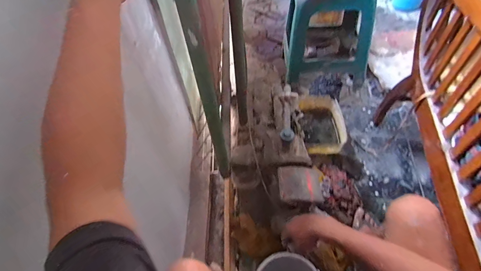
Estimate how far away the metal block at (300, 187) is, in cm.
82.0
